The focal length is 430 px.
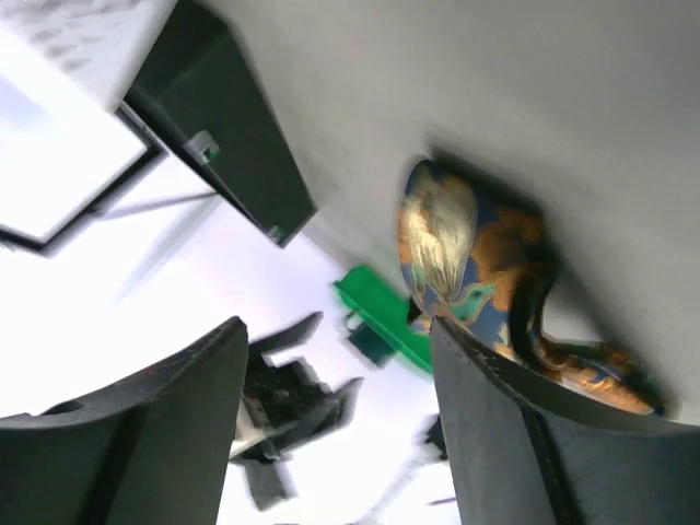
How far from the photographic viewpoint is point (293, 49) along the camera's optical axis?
0.840 feet

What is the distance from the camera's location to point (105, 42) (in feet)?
0.706

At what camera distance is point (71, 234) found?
635 millimetres

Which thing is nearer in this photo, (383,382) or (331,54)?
(331,54)

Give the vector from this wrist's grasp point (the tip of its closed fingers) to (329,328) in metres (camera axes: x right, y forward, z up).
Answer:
(-0.046, 0.921, -0.135)

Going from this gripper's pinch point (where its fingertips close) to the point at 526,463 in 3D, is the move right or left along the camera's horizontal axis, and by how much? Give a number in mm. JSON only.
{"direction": "right", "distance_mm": 33}

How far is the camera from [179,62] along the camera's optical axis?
27.4cm

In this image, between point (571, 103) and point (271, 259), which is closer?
point (571, 103)

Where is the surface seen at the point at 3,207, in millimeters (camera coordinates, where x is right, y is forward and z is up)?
(-456, 558, 78)

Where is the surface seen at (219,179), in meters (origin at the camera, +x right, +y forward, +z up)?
(-0.117, 0.384, 0.077)

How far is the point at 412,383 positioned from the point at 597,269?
0.908 metres

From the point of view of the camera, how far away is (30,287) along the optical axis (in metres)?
0.846

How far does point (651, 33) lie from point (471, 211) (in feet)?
0.333

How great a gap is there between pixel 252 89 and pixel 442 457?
0.614 metres

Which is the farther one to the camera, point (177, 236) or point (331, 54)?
point (177, 236)

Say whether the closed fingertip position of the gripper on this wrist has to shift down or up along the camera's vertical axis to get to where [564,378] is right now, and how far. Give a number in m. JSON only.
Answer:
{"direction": "down", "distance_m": 0.041}

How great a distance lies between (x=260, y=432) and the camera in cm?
47.3

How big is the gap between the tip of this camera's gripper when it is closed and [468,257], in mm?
82

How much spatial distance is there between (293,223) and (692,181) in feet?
1.645

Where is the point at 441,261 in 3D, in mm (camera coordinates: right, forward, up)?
(46, 216, 2)

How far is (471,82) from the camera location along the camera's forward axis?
163mm

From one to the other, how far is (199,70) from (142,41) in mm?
67

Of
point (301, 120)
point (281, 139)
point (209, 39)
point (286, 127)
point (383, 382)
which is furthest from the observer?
point (383, 382)

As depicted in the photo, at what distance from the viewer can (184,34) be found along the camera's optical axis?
278 millimetres

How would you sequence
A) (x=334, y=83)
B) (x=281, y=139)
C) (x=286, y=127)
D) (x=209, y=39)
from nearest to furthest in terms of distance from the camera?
(x=334, y=83) < (x=209, y=39) < (x=286, y=127) < (x=281, y=139)

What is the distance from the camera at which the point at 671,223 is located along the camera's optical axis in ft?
0.472

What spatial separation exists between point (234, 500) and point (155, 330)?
440mm
